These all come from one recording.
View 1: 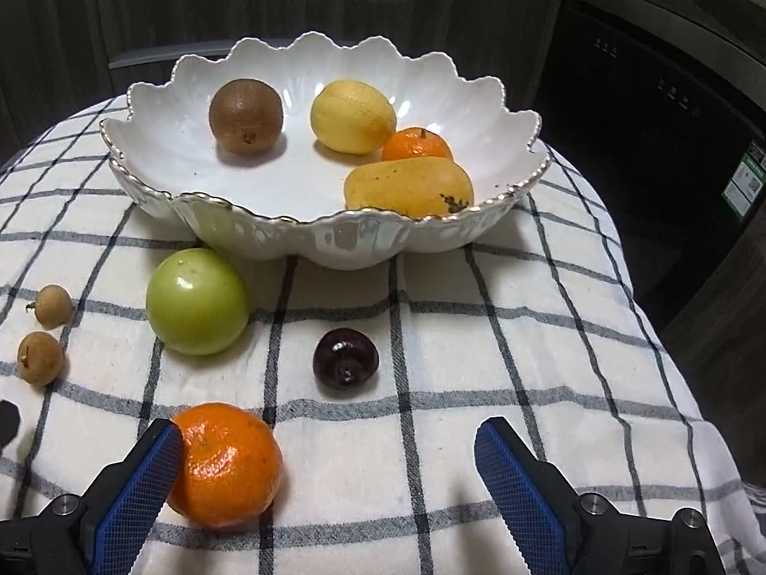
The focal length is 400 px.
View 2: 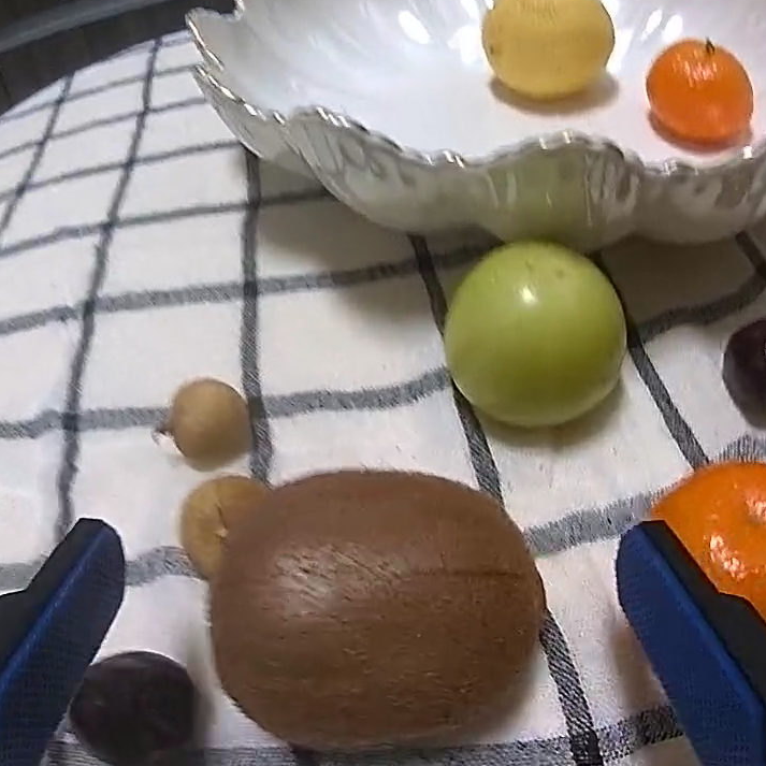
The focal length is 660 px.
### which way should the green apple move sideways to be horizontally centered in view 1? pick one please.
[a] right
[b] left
a

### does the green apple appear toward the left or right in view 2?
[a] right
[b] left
a

